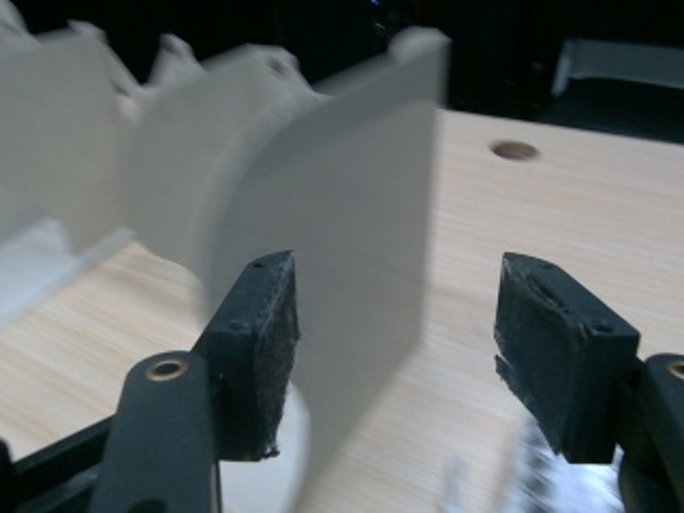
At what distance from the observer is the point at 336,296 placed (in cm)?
18.6

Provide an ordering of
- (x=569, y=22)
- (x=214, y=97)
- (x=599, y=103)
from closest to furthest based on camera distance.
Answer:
(x=214, y=97) → (x=569, y=22) → (x=599, y=103)

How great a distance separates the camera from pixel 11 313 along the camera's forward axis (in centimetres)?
31.7

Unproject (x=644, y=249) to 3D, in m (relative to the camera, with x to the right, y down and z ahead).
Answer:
(0.230, -0.006, 0.345)

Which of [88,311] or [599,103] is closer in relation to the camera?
[88,311]

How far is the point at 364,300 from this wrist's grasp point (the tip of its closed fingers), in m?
0.097

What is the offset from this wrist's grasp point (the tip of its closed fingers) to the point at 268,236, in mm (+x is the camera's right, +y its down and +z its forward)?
(-34, -12, 26)

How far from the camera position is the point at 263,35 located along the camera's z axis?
160.1 centimetres

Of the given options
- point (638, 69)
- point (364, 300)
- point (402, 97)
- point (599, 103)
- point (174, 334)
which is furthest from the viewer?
point (638, 69)

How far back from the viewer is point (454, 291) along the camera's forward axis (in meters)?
0.316

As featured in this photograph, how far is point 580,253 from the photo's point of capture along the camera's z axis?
1.125 feet

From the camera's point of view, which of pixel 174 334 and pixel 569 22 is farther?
pixel 569 22

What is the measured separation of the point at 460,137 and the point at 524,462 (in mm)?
382

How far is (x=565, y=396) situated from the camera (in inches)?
2.79

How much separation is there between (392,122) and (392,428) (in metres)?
0.150

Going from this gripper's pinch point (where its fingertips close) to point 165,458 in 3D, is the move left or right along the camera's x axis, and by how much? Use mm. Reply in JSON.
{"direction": "left", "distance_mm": 31}

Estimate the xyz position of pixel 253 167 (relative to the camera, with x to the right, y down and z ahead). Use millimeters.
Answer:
(-24, -24, 128)

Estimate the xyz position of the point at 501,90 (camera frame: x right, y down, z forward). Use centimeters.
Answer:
(64.7, -67.3, 186.0)

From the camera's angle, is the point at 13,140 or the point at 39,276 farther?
the point at 39,276

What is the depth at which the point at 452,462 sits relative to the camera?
0.719ft

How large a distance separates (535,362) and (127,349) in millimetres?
267

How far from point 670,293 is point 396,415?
0.211 meters

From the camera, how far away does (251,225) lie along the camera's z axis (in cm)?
12.4

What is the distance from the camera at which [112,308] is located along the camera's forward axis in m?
0.316

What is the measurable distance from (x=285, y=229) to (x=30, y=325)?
250 mm

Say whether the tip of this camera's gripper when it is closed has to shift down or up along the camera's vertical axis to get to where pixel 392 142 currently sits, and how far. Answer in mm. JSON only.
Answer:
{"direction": "up", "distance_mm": 51}

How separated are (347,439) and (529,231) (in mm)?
229
